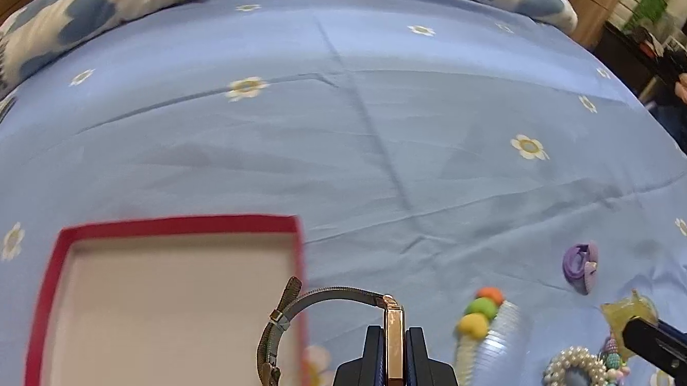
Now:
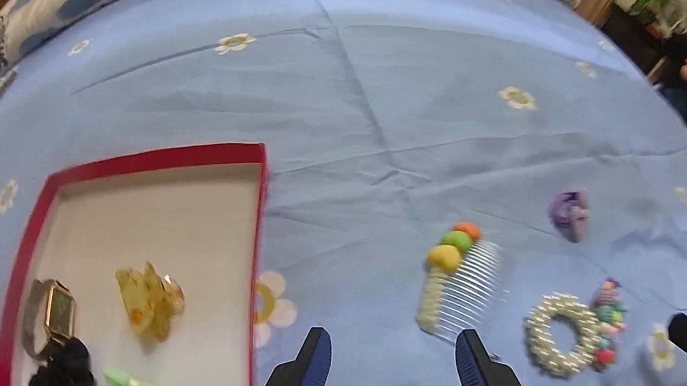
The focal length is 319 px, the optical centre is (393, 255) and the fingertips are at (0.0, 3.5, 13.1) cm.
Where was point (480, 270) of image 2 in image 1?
[504, 334]
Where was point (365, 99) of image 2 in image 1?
[386, 158]
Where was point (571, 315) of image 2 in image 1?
[584, 366]
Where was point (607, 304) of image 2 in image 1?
[614, 352]
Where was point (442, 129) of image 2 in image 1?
[462, 188]
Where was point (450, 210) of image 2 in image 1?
[474, 274]
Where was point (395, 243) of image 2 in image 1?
[426, 313]
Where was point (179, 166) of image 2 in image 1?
[206, 232]
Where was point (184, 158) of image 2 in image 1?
[211, 225]
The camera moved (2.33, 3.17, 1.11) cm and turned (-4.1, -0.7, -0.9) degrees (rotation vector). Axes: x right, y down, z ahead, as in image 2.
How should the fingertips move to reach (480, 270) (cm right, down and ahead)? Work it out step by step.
In image 1: (504, 334)
Lens distortion: too large to triangulate
Estimated depth: about 20.5 cm
Right of the camera: about 5.8 cm
Down from the camera: about 1.0 cm
Offset = (right, down, depth) - fingertips = (5.8, 1.0, 20.5) - (0.0, 3.5, 13.1) = (5.8, -2.5, 7.4) cm
Between the fingers? no
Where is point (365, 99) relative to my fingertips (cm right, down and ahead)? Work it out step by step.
In image 1: (386, 158)
Lens distortion: too large to triangulate
Estimated depth: about 25.5 cm
Right of the camera: about -2.4 cm
Down from the camera: about -13.7 cm
Offset = (right, down, depth) - fingertips = (-2.4, -13.7, 25.5) - (0.0, 3.5, 13.1) = (-2.4, -17.2, 12.4) cm
Between the fingers? no
